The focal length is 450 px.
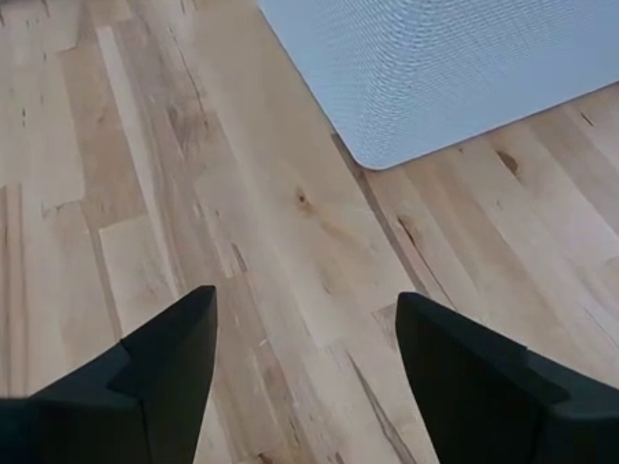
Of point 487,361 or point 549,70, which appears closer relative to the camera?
point 487,361

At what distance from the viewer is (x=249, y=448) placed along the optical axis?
0.973ft

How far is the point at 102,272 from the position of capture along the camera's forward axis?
1.138ft

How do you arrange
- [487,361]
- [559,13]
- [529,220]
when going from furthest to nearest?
[529,220] → [559,13] → [487,361]

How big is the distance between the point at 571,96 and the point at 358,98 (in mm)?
231

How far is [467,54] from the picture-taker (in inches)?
12.49

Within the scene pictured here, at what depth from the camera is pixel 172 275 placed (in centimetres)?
34.9

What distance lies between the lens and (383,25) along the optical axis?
27.3 cm

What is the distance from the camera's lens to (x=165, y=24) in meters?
0.477

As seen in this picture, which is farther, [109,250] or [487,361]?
[109,250]

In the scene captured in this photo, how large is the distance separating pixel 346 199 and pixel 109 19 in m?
0.342

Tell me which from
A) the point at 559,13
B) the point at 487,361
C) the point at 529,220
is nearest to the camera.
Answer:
the point at 487,361

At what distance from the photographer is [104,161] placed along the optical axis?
39.5 centimetres

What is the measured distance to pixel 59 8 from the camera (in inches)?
19.03

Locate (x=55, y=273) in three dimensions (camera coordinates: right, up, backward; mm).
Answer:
(-207, -34, -344)

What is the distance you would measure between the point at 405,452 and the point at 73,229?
12.21 inches

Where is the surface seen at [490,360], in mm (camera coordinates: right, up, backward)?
(29, -21, -74)

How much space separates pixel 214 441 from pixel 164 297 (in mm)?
113

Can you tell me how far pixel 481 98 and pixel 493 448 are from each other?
0.352 metres

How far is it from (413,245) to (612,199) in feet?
0.595

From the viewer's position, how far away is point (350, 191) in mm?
393

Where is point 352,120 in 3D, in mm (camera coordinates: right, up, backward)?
(34, 92, -373)
